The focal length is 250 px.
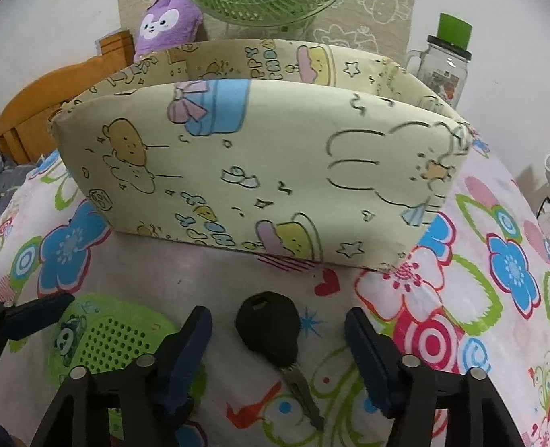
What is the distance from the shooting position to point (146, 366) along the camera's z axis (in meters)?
0.063

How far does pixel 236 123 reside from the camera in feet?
0.252

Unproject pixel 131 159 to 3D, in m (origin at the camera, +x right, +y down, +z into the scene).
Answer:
(-0.063, -0.029, 0.094)

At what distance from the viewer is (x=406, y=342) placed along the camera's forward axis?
0.108 metres

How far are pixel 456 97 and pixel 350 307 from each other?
35.4 centimetres

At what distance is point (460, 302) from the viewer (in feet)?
0.396

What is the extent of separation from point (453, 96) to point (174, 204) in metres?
0.385

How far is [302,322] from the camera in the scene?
0.117 metres

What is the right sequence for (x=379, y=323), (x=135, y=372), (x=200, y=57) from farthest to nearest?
(x=200, y=57) → (x=379, y=323) → (x=135, y=372)

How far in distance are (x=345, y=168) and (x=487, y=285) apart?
0.151 m

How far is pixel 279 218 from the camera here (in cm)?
11.0

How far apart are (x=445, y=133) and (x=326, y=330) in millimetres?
103

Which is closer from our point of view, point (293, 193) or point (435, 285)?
point (293, 193)

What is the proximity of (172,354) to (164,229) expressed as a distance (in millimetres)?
80

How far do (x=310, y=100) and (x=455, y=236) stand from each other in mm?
165

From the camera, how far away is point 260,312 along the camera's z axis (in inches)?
4.58

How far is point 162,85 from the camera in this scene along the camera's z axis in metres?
0.071

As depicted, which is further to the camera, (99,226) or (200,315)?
(99,226)

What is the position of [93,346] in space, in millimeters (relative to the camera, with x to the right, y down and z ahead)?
(-97, 62, 93)

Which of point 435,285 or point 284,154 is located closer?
point 284,154

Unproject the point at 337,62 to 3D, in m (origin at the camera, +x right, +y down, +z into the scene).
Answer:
(0.051, -0.137, 0.172)

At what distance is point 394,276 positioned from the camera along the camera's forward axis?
13.6cm

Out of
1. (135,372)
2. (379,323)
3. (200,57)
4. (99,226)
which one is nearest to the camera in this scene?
(135,372)
